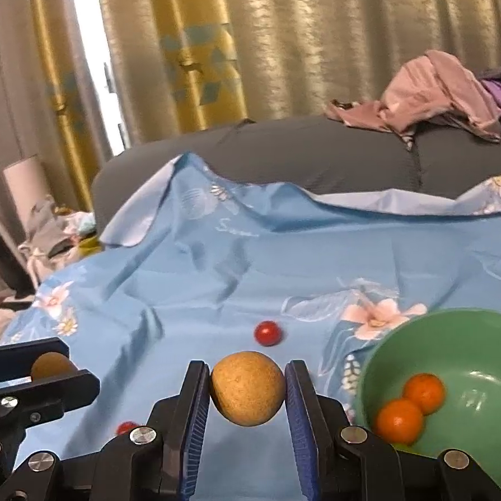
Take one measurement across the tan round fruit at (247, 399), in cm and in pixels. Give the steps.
Real size ~ 2.6 cm
Edge pixels: (247, 351), (247, 427)
Size in the image = 427 - 351 = 76 px
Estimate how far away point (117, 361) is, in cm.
39.9
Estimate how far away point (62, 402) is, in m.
0.129
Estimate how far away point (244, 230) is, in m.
0.703
